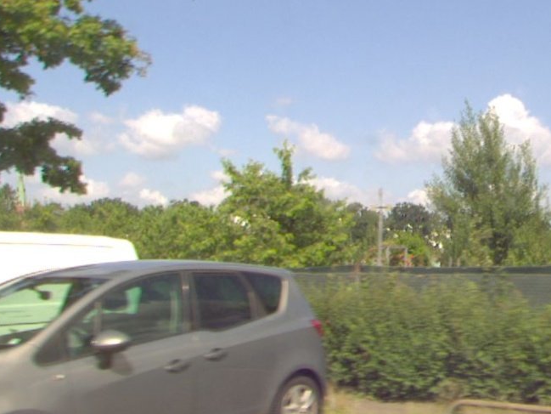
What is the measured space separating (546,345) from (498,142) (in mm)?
25609

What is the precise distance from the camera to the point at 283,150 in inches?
813

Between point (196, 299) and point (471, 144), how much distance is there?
2649 cm

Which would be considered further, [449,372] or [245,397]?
[449,372]

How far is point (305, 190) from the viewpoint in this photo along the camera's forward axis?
21.0 m

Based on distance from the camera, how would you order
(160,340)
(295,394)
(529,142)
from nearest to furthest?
(160,340)
(295,394)
(529,142)

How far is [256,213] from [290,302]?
475 inches

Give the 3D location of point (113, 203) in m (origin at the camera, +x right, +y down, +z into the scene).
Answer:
(-5.50, -0.04, 31.07)

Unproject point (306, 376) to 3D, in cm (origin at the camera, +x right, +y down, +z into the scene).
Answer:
(29, 148, 757)

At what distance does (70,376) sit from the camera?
573cm

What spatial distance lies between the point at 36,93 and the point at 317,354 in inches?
187

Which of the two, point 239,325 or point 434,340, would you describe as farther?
point 434,340

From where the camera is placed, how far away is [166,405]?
624 cm

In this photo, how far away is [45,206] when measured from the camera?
86.1ft

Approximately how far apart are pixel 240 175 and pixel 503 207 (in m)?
15.7

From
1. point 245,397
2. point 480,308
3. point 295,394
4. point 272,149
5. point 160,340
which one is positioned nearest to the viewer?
point 160,340

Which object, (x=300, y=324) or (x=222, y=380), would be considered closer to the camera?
(x=222, y=380)

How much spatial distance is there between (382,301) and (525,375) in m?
2.14

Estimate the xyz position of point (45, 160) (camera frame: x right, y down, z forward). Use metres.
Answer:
(-3.07, -0.58, 12.45)

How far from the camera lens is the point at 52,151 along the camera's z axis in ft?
40.4

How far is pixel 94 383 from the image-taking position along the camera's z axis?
5804 mm

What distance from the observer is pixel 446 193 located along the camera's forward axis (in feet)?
105

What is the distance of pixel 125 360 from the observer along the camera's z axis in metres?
6.05
